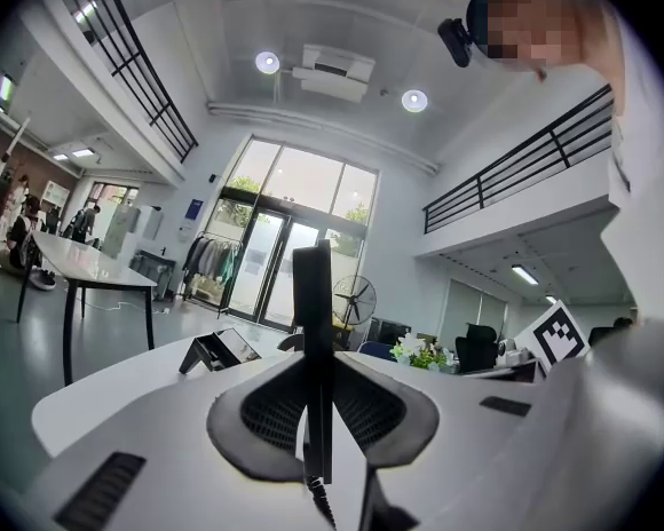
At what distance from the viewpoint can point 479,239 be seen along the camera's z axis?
232.1cm

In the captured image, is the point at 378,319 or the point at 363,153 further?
the point at 363,153

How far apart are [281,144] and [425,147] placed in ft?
12.535

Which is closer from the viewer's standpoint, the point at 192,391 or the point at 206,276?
the point at 192,391

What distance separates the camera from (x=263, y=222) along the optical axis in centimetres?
355.6

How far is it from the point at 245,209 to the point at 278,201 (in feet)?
2.544

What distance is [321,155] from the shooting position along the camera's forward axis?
13.329 feet

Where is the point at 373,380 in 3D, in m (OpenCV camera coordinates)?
(0.022, 0.059, 0.079)

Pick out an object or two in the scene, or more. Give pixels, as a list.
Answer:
- handset [311, 318]

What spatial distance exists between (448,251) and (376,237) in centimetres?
149.6

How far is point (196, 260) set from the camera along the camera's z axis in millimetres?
2645

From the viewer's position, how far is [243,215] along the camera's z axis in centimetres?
347.1

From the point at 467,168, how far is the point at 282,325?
5.065m

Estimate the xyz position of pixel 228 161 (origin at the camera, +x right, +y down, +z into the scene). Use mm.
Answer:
(-2397, -2461, 3307)

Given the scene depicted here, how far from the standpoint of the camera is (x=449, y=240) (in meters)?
2.880

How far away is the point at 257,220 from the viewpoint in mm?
3533

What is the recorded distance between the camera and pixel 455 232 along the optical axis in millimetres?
2781
